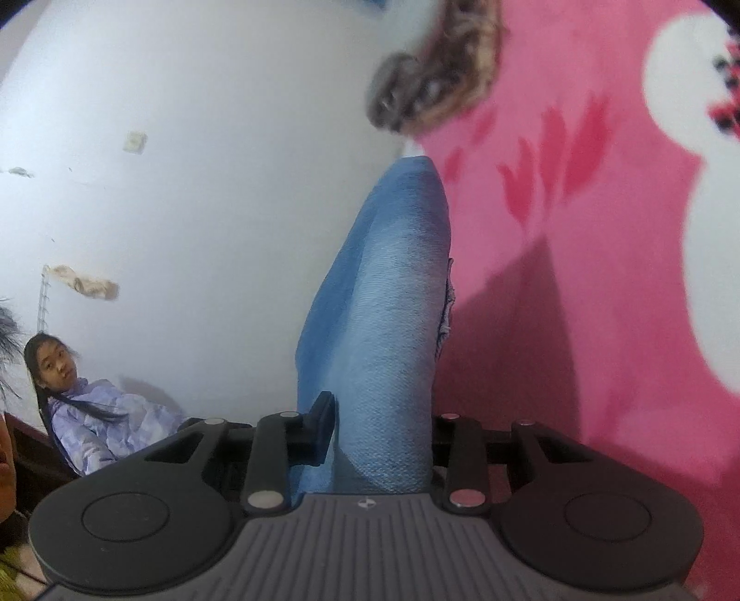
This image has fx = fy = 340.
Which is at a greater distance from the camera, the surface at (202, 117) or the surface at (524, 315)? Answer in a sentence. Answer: The surface at (202, 117) is the farther one.
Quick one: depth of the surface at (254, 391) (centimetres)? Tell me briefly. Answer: Approximately 127.7 cm.
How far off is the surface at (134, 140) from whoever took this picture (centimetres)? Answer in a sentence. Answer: It's roughly 100.1 cm from the lens.
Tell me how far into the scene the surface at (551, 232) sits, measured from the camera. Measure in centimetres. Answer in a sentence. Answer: The camera is 21.1 cm from the surface at (551, 232).
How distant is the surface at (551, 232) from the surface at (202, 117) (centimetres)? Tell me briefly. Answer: About 133.2 cm, straight-line.
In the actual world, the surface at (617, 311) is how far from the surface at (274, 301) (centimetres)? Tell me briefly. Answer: About 118.9 cm.
